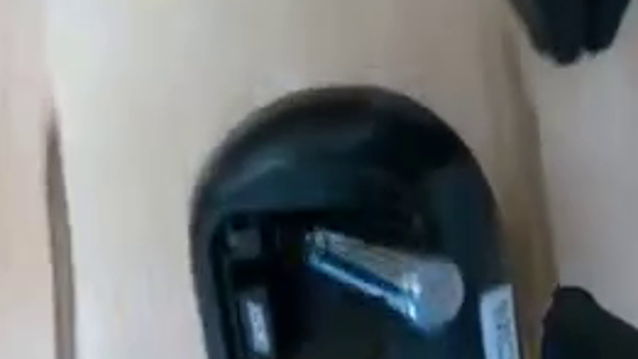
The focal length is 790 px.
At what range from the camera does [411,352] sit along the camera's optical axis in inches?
5.23

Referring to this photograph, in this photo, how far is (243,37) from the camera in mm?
180

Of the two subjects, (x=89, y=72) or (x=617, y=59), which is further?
(x=89, y=72)

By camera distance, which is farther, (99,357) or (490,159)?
(99,357)

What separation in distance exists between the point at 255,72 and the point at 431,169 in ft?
0.196

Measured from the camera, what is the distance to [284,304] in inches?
5.52

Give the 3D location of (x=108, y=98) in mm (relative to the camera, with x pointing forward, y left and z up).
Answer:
(190, 48, 19)

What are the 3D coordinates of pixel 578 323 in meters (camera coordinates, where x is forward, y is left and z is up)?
(0.089, -0.030, -0.017)

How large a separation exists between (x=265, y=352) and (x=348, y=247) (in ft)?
0.086

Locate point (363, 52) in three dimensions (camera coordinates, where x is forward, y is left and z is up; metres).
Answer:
(0.171, -0.010, 0.027)

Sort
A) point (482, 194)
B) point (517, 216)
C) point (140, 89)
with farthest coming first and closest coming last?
point (140, 89) → point (517, 216) → point (482, 194)

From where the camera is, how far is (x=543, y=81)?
0.160 metres

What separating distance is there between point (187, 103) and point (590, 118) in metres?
0.089

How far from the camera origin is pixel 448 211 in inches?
5.24

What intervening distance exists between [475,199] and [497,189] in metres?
0.027

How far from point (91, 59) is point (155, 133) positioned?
0.024m

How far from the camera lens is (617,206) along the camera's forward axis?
0.154 m

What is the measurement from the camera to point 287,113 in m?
0.146

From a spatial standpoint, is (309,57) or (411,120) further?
(309,57)

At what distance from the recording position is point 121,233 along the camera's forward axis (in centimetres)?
18.8

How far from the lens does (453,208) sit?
13.4cm

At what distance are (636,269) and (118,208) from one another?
0.116 metres

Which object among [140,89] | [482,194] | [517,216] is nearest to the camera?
[482,194]
